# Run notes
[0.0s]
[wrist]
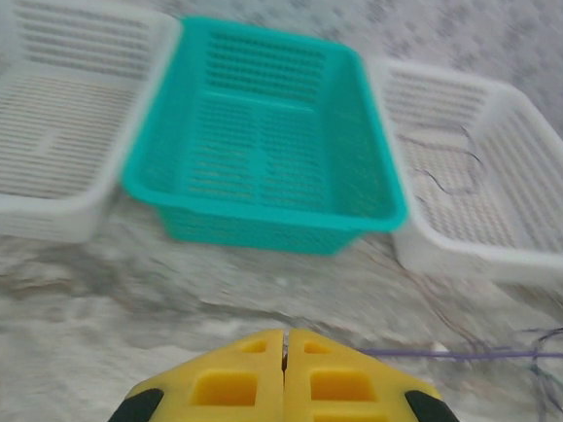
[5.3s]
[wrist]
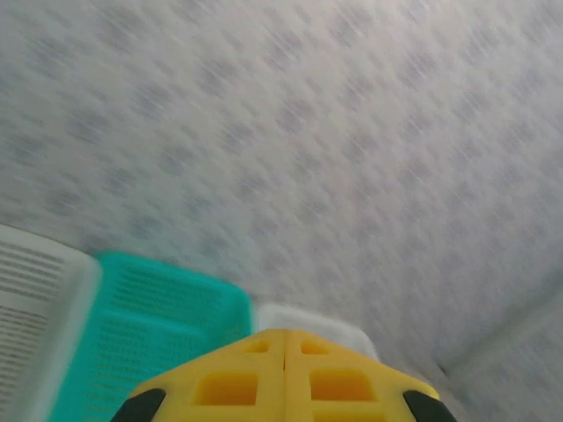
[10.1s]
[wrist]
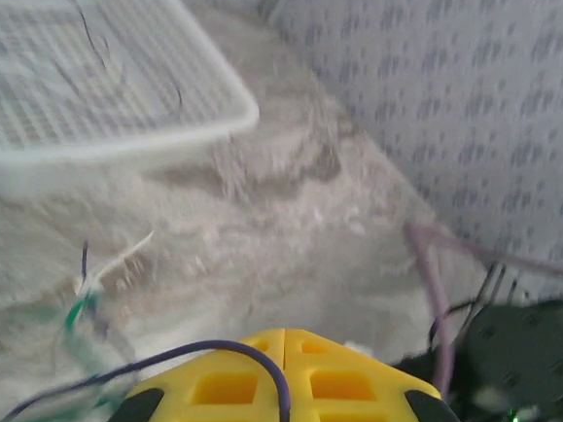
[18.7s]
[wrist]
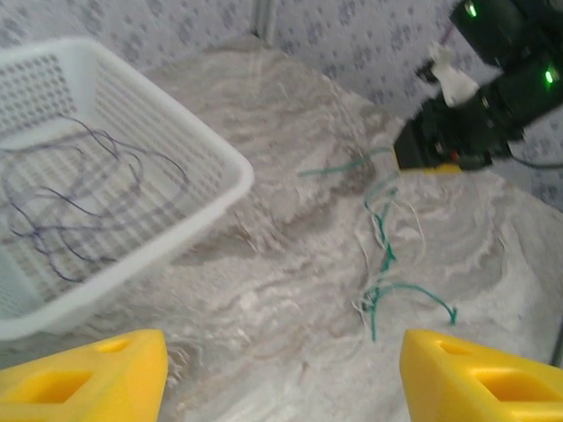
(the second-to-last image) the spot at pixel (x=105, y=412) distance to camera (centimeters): 27
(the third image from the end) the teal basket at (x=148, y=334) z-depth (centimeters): 63
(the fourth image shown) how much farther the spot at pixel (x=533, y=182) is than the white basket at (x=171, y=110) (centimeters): 23
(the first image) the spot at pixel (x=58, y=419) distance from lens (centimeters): 29
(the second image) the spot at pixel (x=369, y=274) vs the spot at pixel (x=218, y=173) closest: spot at pixel (x=218, y=173)
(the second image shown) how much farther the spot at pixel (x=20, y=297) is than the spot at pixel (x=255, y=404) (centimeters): 49
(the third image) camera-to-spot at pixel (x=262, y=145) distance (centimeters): 54
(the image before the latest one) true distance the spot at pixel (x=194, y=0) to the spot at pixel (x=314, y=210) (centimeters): 47
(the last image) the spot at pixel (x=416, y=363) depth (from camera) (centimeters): 9
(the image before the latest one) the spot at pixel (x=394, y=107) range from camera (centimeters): 76
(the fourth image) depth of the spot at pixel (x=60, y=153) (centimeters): 49
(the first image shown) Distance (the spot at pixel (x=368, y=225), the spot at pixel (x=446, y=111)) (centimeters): 38
